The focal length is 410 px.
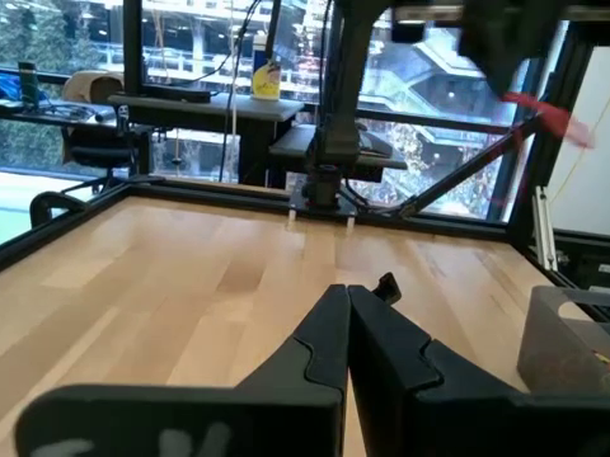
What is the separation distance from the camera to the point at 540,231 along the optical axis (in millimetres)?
691

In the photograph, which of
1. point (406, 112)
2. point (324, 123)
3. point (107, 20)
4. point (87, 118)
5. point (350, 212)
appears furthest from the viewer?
point (107, 20)

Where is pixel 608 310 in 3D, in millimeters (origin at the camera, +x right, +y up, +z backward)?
(295, -80, -402)

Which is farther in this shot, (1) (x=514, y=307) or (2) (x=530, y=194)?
(2) (x=530, y=194)

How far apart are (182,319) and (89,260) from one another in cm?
18.0

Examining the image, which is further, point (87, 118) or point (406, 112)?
point (406, 112)

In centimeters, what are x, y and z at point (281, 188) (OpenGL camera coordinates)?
(-6.6, 11.0, -114.1)

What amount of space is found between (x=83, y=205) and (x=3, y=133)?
357.8 centimetres

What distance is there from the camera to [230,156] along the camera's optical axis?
1.15 metres

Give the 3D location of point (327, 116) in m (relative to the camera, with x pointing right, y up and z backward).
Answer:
(0.036, 0.186, -0.684)

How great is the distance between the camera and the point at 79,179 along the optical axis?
3505 mm

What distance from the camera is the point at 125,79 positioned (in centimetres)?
106.7

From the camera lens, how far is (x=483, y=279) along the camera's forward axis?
59.7 centimetres

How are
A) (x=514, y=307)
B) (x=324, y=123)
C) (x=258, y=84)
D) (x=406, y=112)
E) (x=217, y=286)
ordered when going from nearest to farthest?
(x=217, y=286), (x=514, y=307), (x=324, y=123), (x=258, y=84), (x=406, y=112)

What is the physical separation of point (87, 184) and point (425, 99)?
255.3 centimetres

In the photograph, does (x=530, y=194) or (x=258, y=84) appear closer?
(x=530, y=194)

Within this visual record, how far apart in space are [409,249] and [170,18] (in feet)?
10.16

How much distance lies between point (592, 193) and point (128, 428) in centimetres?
102.1

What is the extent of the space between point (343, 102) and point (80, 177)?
3.46 meters

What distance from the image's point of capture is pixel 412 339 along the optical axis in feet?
0.24

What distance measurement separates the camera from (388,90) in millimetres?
2687

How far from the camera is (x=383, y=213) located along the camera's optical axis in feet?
2.55

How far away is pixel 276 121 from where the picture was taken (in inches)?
42.04
